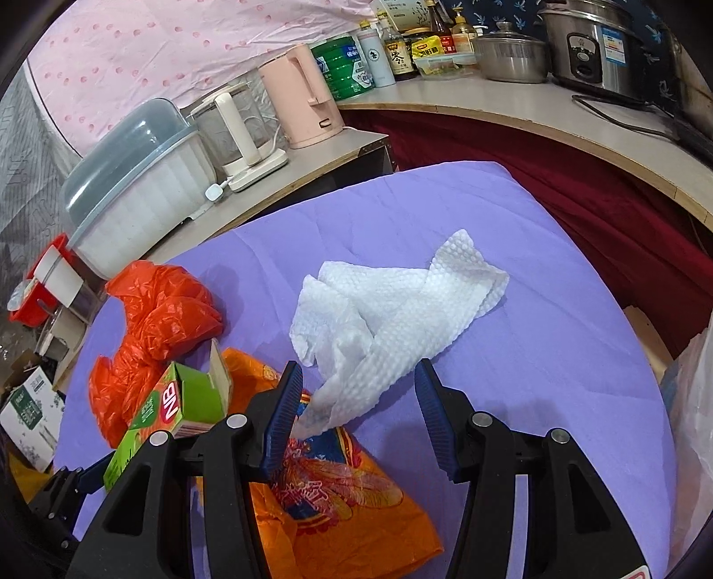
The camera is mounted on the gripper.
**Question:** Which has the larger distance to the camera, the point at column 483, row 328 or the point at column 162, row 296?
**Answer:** The point at column 162, row 296

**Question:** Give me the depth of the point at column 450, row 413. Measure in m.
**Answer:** 0.080 metres

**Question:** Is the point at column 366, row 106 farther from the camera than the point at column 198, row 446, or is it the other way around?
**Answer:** The point at column 366, row 106

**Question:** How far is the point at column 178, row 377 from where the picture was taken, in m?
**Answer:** 0.113 metres

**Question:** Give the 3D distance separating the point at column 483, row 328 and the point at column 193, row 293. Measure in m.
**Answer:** 0.198 metres

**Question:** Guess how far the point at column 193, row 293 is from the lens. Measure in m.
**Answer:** 0.182 metres

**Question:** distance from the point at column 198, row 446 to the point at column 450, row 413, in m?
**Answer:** 0.081 metres

